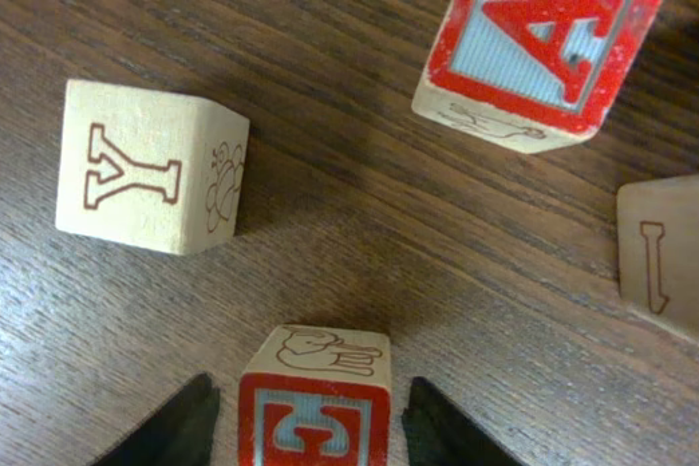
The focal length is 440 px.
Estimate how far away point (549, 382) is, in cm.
10.6
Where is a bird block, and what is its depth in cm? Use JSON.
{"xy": [153, 142], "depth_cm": 8.2}
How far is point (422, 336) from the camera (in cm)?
11.0
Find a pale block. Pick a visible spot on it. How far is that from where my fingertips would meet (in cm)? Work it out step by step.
Where the fingertips would meet: pixel (307, 399), depth ~ 9.5 cm
Pale block: pixel (679, 213), depth ~ 7.8 cm
Forward = object depth - fingertip depth = 7.8 - 9.5 = -1.7 cm
Right of the fingertips ~ 6.8 cm
Down from the fingertips ~ -4.0 cm
Straight-line distance = sqrt(forward**2 + right**2 + down**2) = sqrt((-1.7)**2 + 6.8**2 + (-4.0)**2) = 8.1 cm
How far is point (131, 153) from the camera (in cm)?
8.3
